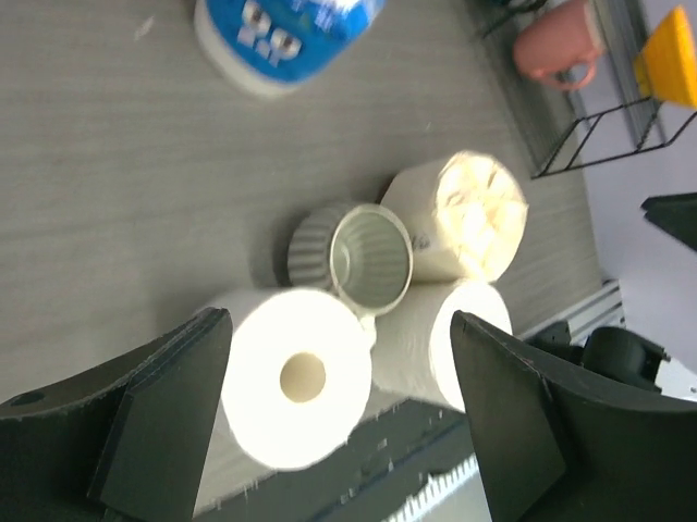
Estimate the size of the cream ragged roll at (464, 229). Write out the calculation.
Real size ≈ 11.2 cm
Opposite edges: (436, 161), (486, 280)
Size in the image = √((486 - 436)² + (280 - 161)²) = 129 px
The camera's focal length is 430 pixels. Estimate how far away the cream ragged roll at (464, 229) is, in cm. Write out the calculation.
Distance from the camera = focal length · real size / size in the image = 430 · 11.2 / 129 = 37.3 cm
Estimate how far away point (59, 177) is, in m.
0.285
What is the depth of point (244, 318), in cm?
25.2
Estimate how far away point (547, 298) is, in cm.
63.4
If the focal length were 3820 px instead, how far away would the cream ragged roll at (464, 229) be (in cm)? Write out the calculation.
Distance from the camera = focal length · real size / size in the image = 3820 · 11.2 / 129 = 331.7 cm
